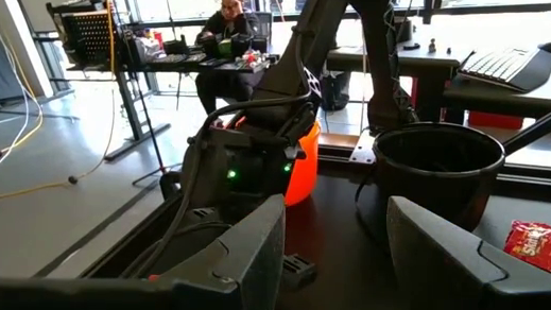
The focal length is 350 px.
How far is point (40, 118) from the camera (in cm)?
380.4
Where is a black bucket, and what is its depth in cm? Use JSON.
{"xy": [441, 159], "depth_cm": 57.5}
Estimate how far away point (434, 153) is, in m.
0.579
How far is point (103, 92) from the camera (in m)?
4.222
